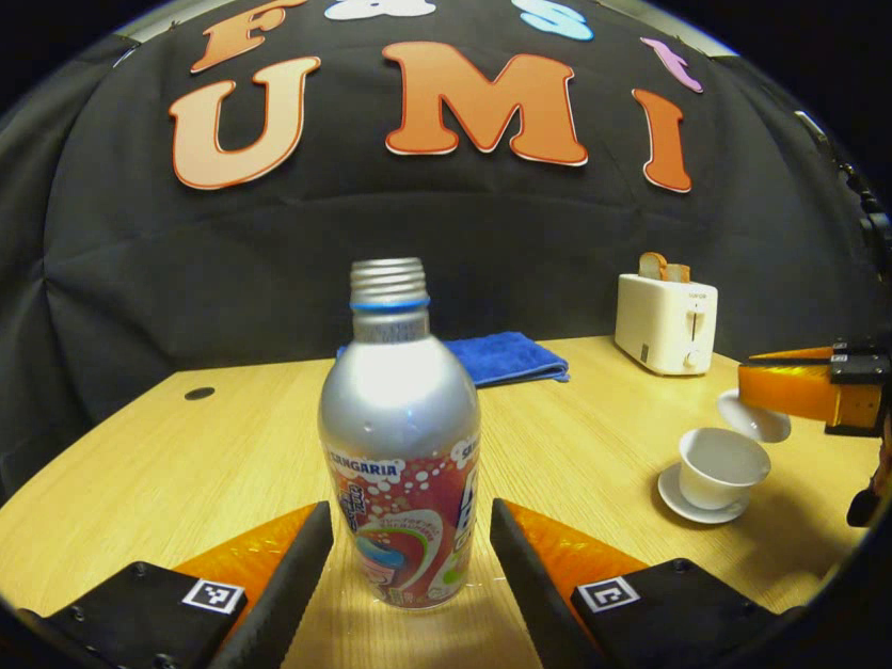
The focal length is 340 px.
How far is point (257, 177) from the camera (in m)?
0.429
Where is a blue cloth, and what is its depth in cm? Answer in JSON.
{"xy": [505, 360], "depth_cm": 47.9}
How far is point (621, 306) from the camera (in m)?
0.539
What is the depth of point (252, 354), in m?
0.575
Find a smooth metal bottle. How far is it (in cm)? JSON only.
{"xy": [400, 397], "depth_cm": 9.9}
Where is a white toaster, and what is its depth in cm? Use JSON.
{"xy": [666, 308], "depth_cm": 38.6}
